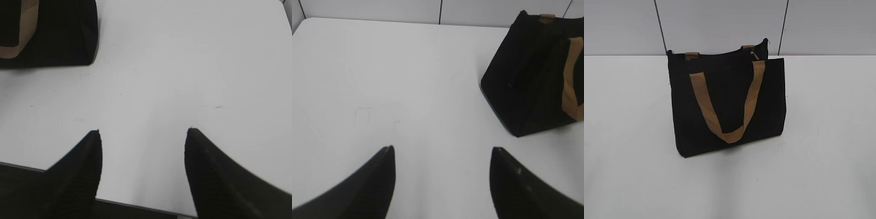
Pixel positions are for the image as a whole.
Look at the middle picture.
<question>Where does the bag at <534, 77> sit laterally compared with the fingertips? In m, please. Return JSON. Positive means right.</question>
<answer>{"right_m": 0.144}</answer>
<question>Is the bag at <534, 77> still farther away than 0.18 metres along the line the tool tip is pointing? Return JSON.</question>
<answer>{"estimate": true}</answer>
